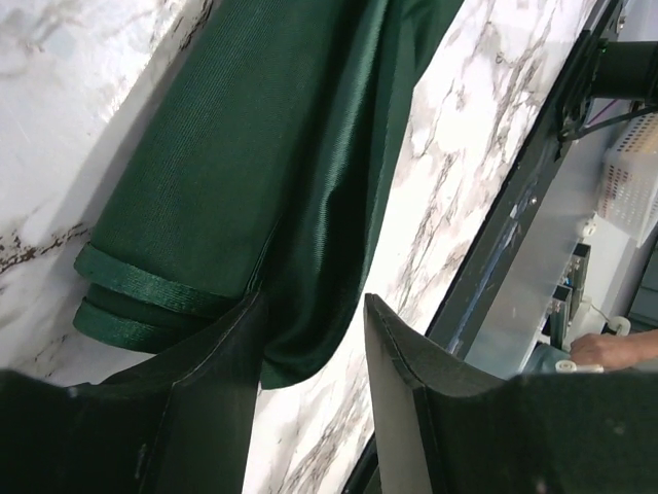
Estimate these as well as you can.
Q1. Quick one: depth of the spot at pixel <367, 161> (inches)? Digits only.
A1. 6.1

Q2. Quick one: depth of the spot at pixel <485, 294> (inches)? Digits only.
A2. 17.6

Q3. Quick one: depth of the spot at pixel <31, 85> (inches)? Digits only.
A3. 3.8

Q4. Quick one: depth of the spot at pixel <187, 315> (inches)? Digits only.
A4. 5.3

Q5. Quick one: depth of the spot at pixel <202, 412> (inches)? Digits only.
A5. 2.9

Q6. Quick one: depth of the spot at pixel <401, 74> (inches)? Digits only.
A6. 6.1

